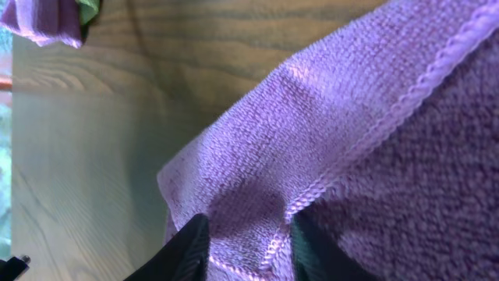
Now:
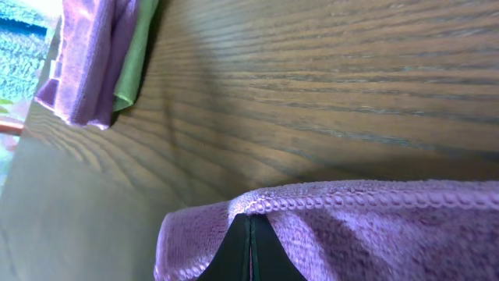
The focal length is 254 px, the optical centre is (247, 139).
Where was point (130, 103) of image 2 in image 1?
[95, 9]
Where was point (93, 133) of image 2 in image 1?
[71, 57]
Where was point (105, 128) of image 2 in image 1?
[79, 45]
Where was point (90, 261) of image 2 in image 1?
[91, 170]
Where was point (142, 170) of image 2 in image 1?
[117, 73]
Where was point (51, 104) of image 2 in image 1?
[17, 27]
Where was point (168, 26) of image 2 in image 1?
out of view
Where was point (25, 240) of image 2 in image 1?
[39, 175]
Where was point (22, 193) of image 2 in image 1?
[27, 137]
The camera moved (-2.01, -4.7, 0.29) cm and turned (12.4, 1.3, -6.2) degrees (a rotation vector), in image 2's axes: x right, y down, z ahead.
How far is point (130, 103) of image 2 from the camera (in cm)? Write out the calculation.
In image 1: (95, 9)
Lens distortion: small
Corrected for the turn = (95, 9) rotated by (-12.4, -1.3, 6.2) degrees = (112, 57)
Shift in y = 57 - 103 = -46 px
Pixels from centre = 57 - 139 = -82 px
Depth = (focal length * move down - pixels from centre * move ahead) / shift = (254 * (-4.7) - (-82) * 0.29) / (-46) = (-1193.8 - (-23.78)) / (-46) = -1170.02 / (-46) = 25.4 cm
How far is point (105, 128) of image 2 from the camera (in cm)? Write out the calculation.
In image 1: (79, 45)
Lens distortion: small
Corrected for the turn = (79, 45) rotated by (-12.4, -1.3, 6.2) degrees = (89, 86)
Shift in y = 86 - 128 = -42 px
Pixels from centre = 86 - 139 = -53 px
Depth = (focal length * move down - pixels from centre * move ahead) / shift = (254 * (-4.7) - (-53) * 0.29) / (-42) = (-1193.8 - (-15.37)) / (-42) = -1178.43 / (-42) = 28.1 cm
